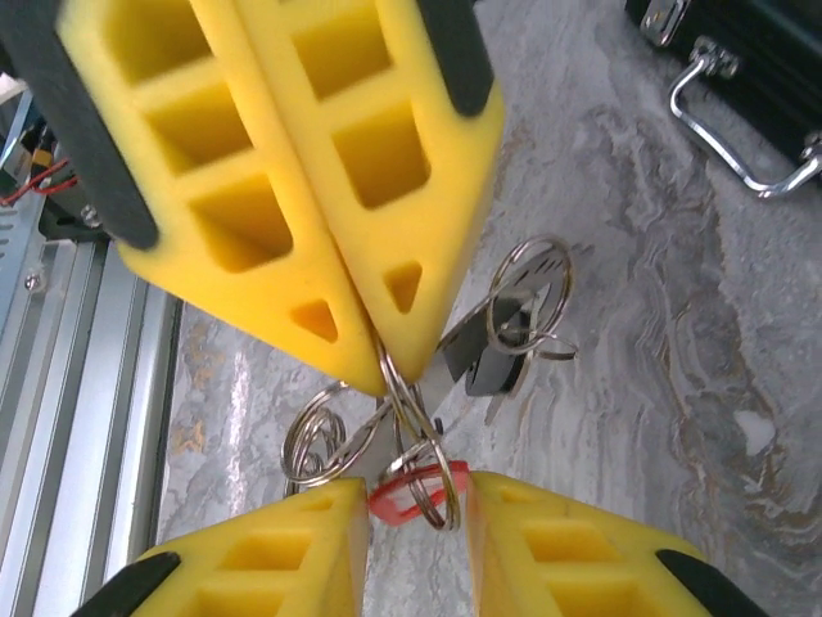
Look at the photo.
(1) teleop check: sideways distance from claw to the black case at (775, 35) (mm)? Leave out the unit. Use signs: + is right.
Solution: 209
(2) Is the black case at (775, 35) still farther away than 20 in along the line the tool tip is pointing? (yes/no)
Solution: No.
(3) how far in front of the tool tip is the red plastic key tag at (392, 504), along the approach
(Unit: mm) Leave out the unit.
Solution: 16
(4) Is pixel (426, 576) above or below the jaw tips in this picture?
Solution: Below.
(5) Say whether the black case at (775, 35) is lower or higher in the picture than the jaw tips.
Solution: Higher.
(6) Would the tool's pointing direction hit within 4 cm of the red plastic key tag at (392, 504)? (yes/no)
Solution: Yes.
